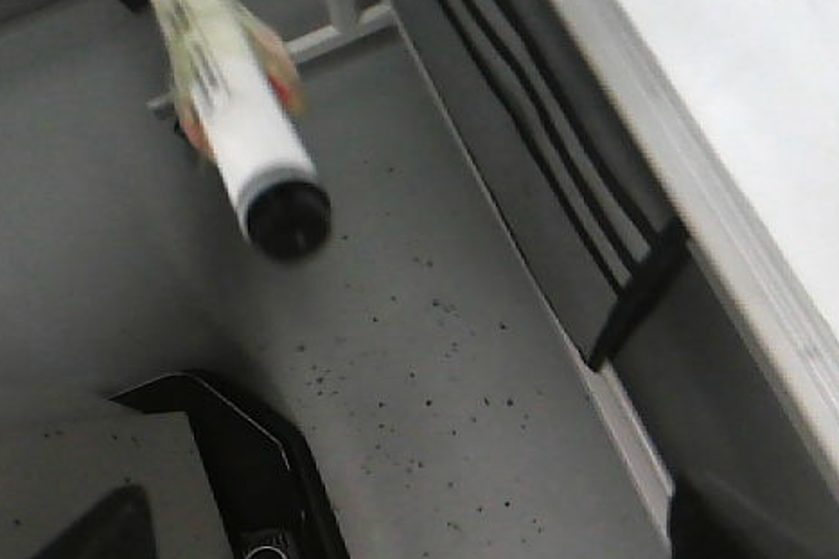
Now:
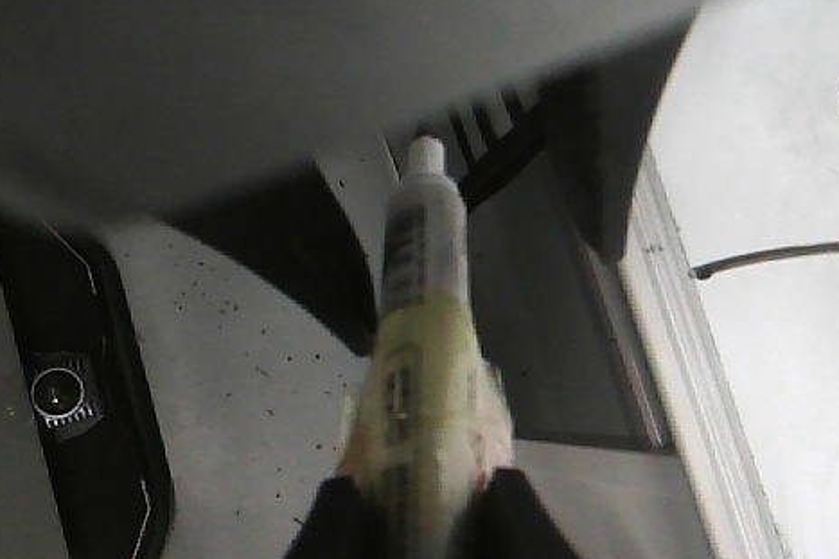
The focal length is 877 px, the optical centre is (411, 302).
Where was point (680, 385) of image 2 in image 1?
out of view
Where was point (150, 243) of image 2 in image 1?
[332, 414]
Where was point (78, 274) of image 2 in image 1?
[271, 454]
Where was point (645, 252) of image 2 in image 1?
[804, 359]
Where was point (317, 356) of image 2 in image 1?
[506, 504]
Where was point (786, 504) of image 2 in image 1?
out of view
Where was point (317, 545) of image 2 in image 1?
on the gripper
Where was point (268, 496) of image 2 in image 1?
out of view
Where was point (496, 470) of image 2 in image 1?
moved
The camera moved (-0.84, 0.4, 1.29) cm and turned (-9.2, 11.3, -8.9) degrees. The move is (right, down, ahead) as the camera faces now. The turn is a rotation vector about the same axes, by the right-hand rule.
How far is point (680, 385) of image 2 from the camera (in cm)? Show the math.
Match in image 1: out of view, so can't triangulate
Depth: about 26.1 cm
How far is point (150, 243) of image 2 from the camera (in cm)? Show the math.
Match in image 1: (332, 414)
Lens distortion: small
Corrected for the turn = (332, 414) rotated by (9.2, -11.3, 8.9) degrees = (147, 246)
Parallax in x = 147 - 150 = -3 px, too small to triangulate
Depth: about 105.3 cm
